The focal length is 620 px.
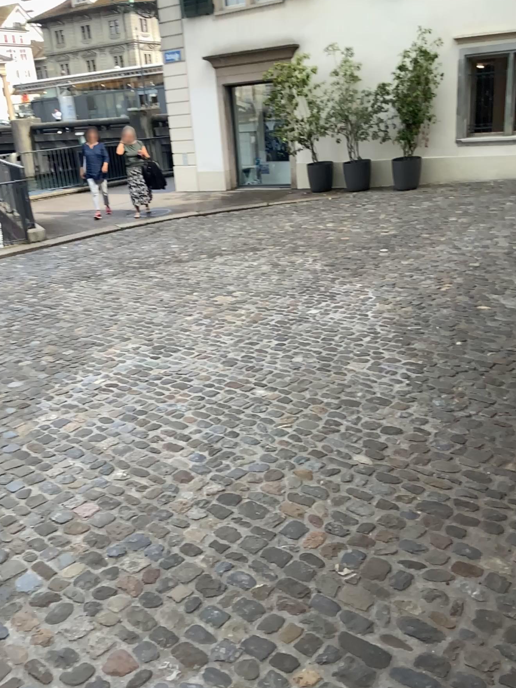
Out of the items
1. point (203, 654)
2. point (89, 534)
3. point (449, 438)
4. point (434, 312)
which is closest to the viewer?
point (203, 654)

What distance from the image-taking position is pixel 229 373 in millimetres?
4053

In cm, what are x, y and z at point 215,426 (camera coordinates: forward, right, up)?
(336, -23, -45)

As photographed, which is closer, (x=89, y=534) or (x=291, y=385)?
(x=89, y=534)

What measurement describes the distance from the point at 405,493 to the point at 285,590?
2.37 feet

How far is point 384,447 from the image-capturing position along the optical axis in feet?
9.69

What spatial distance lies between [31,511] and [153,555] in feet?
2.37

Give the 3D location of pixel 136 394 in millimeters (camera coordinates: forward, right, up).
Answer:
(3888, -768, -317)

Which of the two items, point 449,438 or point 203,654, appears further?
point 449,438

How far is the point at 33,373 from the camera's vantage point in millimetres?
4450

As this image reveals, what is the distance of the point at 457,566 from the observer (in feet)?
7.01

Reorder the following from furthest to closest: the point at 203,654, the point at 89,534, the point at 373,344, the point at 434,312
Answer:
1. the point at 434,312
2. the point at 373,344
3. the point at 89,534
4. the point at 203,654

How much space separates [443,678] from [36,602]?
137 centimetres

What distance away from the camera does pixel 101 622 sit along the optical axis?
6.73ft

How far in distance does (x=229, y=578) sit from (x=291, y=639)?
1.19ft

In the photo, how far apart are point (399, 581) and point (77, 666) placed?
1.07 m

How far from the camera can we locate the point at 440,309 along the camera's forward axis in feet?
16.1

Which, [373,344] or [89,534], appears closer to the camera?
[89,534]

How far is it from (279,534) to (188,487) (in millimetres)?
566

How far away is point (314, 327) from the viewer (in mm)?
4796

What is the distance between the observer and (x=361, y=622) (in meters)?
1.95

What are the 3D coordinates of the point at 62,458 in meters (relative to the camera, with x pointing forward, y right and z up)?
(3.18, -1.01, -0.59)

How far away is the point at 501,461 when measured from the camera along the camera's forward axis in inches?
108
